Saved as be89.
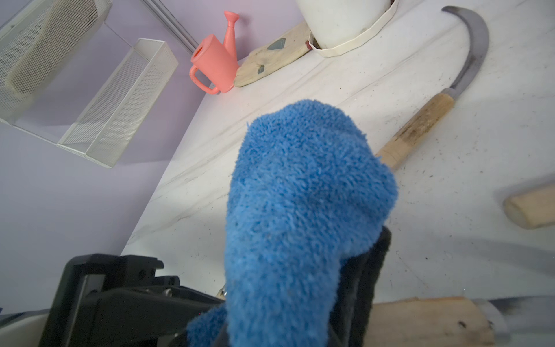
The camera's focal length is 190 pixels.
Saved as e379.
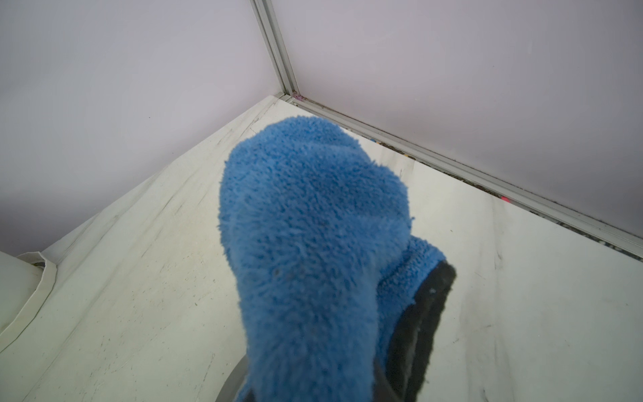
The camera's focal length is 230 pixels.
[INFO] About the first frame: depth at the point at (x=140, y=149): 610 millimetres
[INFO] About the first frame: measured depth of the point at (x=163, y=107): 655 millimetres
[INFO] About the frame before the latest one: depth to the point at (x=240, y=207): 70 millimetres
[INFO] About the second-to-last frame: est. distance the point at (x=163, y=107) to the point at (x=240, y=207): 718 millimetres
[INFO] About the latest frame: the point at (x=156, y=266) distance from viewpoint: 320 millimetres
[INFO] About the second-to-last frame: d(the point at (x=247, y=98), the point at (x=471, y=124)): 434 millimetres
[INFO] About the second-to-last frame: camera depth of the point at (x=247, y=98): 508 millimetres
